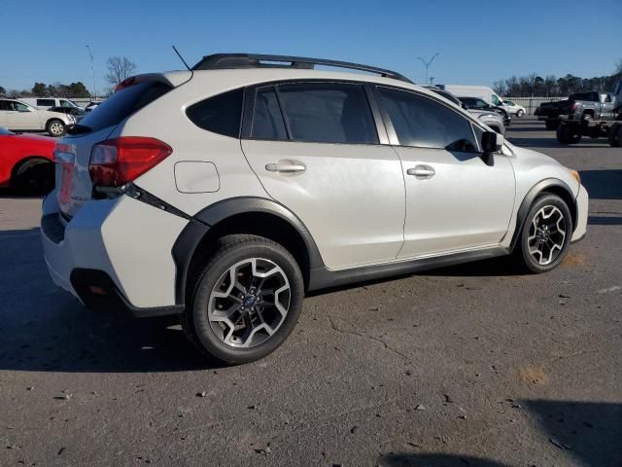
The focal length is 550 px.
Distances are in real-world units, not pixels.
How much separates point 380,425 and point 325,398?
0.38 meters

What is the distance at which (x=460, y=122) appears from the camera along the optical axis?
442 centimetres

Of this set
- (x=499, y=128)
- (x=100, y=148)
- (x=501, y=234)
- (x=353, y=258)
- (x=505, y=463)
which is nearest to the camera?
(x=505, y=463)

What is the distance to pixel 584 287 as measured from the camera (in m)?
4.67

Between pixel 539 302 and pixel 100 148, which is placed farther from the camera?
pixel 539 302

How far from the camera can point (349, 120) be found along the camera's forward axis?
151 inches

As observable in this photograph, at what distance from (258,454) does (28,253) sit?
4.45 meters

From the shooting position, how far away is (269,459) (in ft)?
8.05

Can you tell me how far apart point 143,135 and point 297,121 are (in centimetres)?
103

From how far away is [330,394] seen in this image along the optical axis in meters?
3.00

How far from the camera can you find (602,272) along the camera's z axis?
506 cm

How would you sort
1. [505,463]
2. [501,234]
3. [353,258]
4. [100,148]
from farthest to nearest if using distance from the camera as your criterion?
[501,234]
[353,258]
[100,148]
[505,463]

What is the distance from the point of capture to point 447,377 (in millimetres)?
3150

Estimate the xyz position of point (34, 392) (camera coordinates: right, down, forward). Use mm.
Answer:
(-1544, 887, 3047)

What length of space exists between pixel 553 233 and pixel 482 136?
1266 millimetres

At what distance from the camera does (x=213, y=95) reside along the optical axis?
3297mm

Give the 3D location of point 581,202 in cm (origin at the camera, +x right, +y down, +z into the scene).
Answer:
(258, -29, 520)

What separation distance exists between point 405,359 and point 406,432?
792 millimetres

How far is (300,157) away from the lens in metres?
3.45

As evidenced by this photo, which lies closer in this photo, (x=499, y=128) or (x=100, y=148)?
(x=100, y=148)

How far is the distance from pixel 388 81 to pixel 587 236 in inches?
148

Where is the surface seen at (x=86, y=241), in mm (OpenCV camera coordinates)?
(-1210, 44, 2936)

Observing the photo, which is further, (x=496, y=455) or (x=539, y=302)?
(x=539, y=302)
